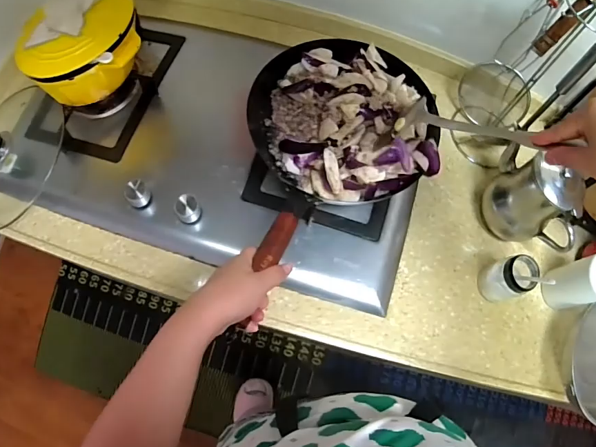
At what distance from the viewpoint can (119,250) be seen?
64.7 centimetres

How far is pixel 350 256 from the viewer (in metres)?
0.664

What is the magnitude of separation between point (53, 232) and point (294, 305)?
0.435 m

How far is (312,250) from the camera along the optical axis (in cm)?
66.4

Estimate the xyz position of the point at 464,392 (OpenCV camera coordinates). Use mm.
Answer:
(613, 623, 1404)

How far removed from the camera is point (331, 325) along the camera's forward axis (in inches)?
25.23

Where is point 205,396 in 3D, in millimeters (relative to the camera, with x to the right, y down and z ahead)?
(-327, 580, 1350)

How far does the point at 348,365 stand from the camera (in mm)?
1428

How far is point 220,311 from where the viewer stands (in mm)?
421

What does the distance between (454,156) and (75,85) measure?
0.664m

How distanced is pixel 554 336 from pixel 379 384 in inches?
34.25

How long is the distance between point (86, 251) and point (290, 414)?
1.422 feet

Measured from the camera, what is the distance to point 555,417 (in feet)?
4.534

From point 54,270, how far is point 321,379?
42.71 inches

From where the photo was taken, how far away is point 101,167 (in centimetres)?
70.9

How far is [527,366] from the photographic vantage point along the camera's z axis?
64.1 cm

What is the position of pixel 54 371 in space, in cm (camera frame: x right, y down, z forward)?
(-89.2, 50.2, 128.6)
